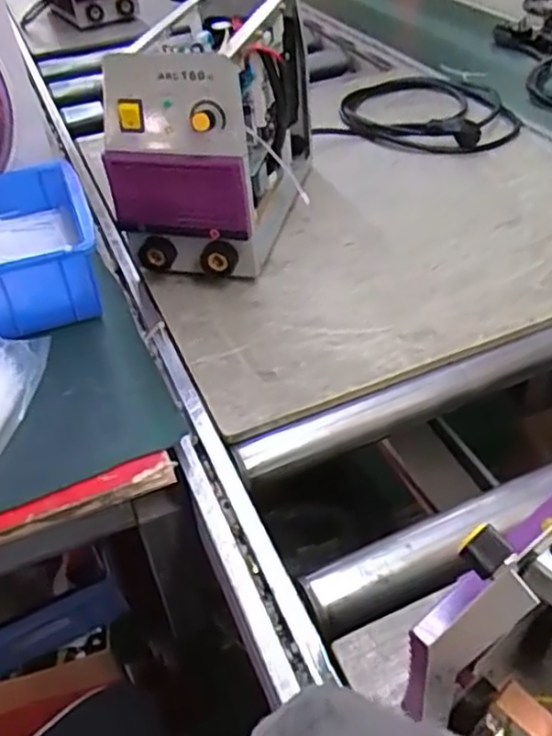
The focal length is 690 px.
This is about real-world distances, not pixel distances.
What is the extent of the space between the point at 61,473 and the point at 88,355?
0.422 ft

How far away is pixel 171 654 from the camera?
0.872 metres

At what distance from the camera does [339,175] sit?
91.5 cm

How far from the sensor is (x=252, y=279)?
0.762m

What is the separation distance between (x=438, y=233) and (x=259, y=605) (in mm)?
496

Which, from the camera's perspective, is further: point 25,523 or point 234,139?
point 234,139

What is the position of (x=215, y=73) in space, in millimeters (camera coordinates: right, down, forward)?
(-56, -274, 630)

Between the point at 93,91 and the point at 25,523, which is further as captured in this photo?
the point at 93,91

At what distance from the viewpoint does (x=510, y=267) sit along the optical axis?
2.463ft

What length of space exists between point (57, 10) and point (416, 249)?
122.9 centimetres

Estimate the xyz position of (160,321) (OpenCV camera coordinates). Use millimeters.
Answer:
(-121, -49, 722)

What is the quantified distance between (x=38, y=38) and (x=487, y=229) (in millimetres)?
1380

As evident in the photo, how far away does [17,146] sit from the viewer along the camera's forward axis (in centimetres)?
87.1

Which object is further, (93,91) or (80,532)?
(93,91)

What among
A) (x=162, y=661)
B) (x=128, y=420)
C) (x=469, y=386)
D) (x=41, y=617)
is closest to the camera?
(x=128, y=420)

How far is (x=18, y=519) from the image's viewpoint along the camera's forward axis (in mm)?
530

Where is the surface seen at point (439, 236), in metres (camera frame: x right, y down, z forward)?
(0.192, -0.154, 0.800)

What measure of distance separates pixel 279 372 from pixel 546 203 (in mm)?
434

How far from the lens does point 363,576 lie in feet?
1.700

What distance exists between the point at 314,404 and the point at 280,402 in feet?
0.101

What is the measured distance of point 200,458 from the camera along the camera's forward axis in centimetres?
60.4

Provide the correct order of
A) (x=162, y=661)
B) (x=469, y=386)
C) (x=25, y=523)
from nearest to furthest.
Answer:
1. (x=25, y=523)
2. (x=469, y=386)
3. (x=162, y=661)

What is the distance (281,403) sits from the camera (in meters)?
0.628
